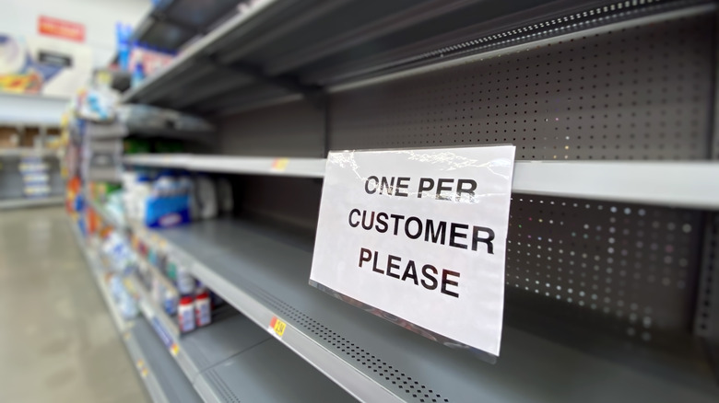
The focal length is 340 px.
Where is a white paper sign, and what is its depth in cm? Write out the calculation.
Location: (420, 237)
Opposite edges: (328, 162), (501, 305)
Size in the image = sqrt((501 - 328)^2 + (305 - 162)^2) = 224 px
Actual size ≈ 28.0 cm
Distance from the camera = focal length * actual size / size in the image = 340 * 28.0 / 224 = 42.5 cm
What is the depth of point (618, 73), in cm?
50.6
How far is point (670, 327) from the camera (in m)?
0.498
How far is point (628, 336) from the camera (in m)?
0.502
